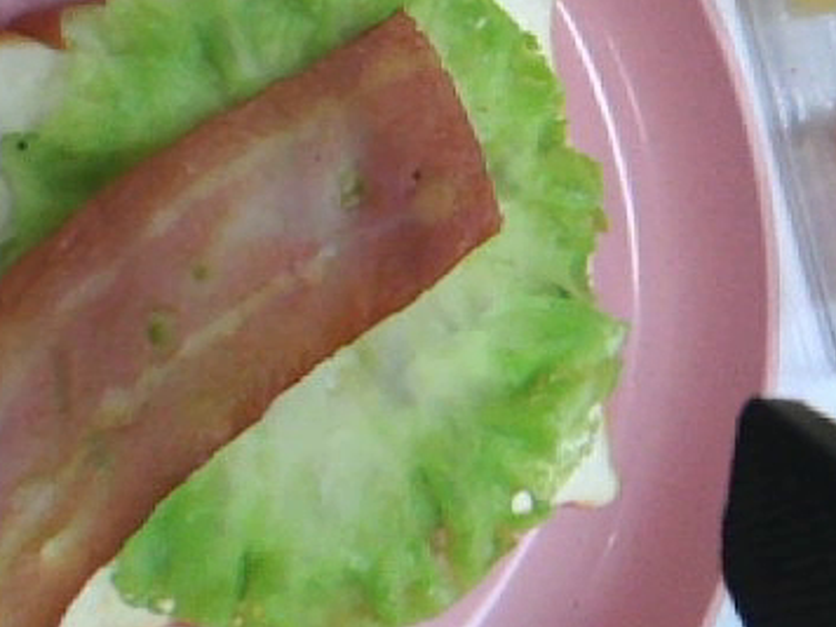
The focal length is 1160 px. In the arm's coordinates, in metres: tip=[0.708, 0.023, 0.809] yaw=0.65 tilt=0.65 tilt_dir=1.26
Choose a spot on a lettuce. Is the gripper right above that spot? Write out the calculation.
Lettuce: pixel (393, 473)
Where the gripper would land: (173, 436)
Error right in the image ≈ 0.053 m
Error up in the image ≈ -0.016 m
Image right, in the arm's axes = (cos(yaw), sin(yaw)) = (cos(0.65), sin(0.65)) = (0.796, 0.605)
Image up, in the arm's axes = (-sin(yaw), cos(yaw)) = (-0.605, 0.796)
Move = error right × image right + error up × image up = 0.053 × (0.796, 0.605) + (-0.016) × (-0.605, 0.796) = (0.052, 0.019) m
New position = tip + move = (0.708, 0.023) + (0.052, 0.019) = (0.760, 0.042) m
Distance to move = √(0.052² + 0.019²) = 0.055 m
Lined up (within 0.02 m)? 0.055 ≥ 0.02, so no
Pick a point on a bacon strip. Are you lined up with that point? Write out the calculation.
Bacon strip: pixel (311, 207)
Where the gripper would land: (173, 436)
Error right in the image ≈ 0.030 m
Error up in the image ≈ 0.029 m
Image right, in the arm's axes = (cos(yaw), sin(yaw)) = (cos(0.65), sin(0.65)) = (0.796, 0.605)
Image up, in the arm's axes = (-sin(yaw), cos(yaw)) = (-0.605, 0.796)
Move = error right × image right + error up × image up = 0.030 × (0.796, 0.605) + 0.029 × (-0.605, 0.796) = (0.006, 0.041) m
New position = tip + move = (0.708, 0.023) + (0.006, 0.041) = (0.714, 0.064) m
Distance to move = √(0.006² + 0.041²) = 0.041 m
Lined up (within 0.02 m)? 0.041 ≥ 0.02, so no
